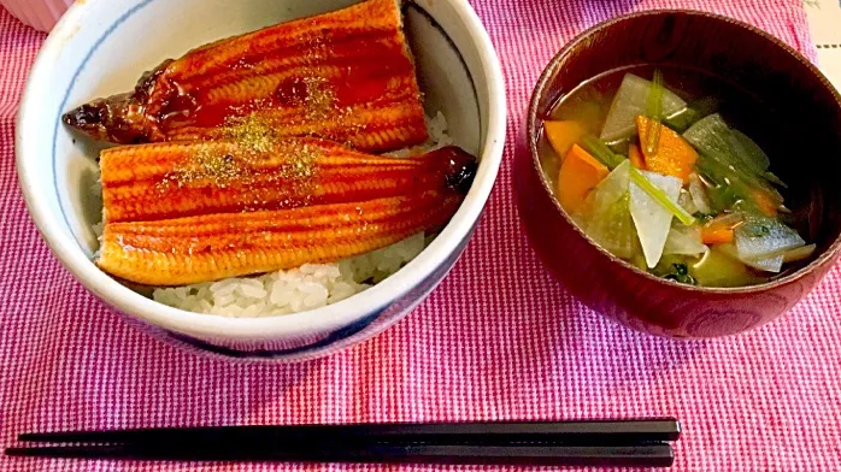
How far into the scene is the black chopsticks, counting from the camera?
About 40cm
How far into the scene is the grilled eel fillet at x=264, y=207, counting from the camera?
About 41cm
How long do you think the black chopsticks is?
About 22cm
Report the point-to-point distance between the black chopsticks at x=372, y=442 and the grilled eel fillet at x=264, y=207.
About 9cm
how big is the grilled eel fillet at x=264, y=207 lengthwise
About 12cm
